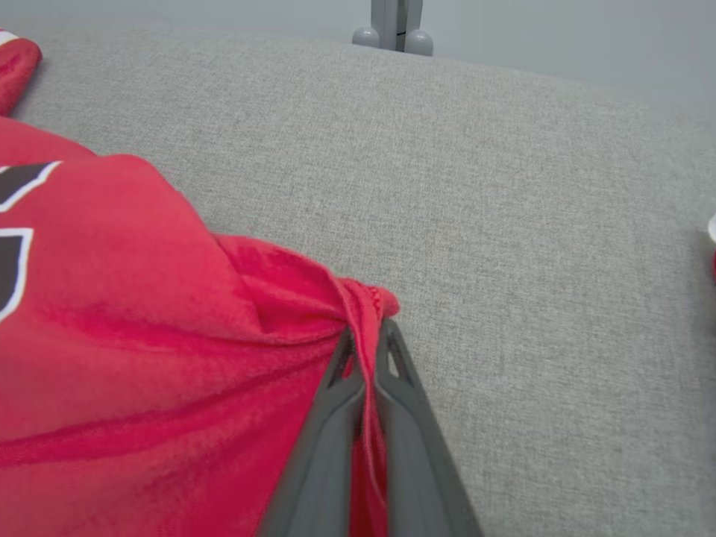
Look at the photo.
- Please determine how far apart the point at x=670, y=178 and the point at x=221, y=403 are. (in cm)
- about 24.8 centimeters
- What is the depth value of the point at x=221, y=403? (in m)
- about 0.105 meters
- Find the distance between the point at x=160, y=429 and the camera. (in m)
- about 0.101 meters
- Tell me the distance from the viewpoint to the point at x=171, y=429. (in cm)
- about 10.1 centimeters
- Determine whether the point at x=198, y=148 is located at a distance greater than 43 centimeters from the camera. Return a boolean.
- false
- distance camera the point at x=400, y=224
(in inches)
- about 6.6 inches
